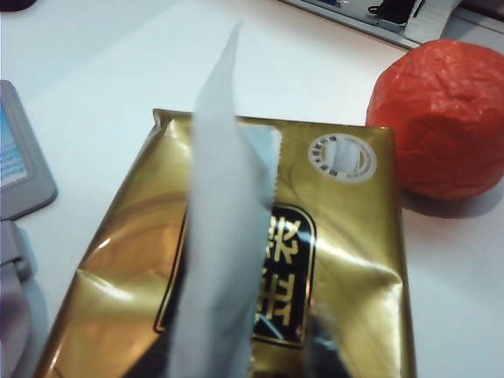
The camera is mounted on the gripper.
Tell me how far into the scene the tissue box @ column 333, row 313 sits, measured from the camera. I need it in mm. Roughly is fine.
About 106 mm
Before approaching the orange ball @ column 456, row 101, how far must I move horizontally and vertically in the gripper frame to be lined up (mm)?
75 mm to the right, 21 mm up
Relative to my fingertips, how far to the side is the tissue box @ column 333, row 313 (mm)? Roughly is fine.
22 mm to the right
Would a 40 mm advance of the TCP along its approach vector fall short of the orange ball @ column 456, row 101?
Yep
